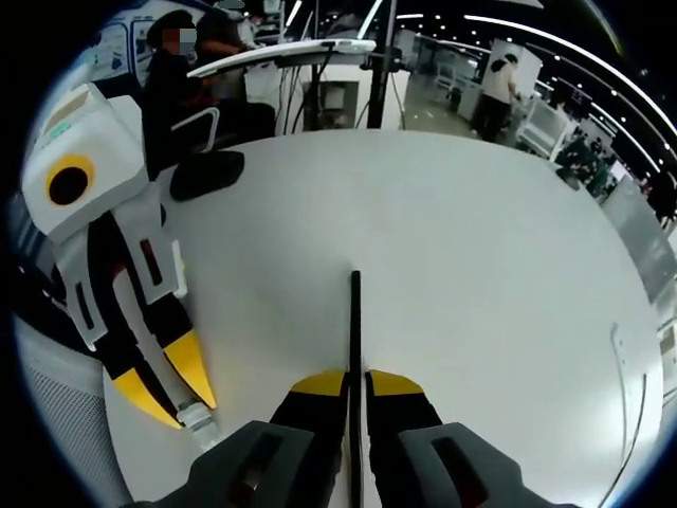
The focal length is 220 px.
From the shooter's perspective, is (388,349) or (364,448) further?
(388,349)

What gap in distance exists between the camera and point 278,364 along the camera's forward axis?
0.120 metres

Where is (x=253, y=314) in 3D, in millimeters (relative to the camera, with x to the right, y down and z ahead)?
(-64, 34, 137)

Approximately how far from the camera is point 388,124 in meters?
1.469

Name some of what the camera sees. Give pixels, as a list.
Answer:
- cable [354,318]

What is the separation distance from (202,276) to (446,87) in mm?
4490

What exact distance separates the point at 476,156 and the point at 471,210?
0.183m

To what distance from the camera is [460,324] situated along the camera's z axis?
143mm

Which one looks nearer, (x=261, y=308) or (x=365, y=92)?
(x=261, y=308)

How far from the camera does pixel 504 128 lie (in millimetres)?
2057

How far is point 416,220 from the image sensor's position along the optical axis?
0.199 m

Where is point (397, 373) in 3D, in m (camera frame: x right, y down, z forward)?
(0.029, 0.067, 0.123)

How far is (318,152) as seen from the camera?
0.259m

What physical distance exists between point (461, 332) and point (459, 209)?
0.457 feet

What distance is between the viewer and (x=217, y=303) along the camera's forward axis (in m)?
0.138

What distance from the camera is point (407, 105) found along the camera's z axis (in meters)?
2.712

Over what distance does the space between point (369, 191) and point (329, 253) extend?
0.089 m

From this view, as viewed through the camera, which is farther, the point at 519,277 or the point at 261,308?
the point at 519,277
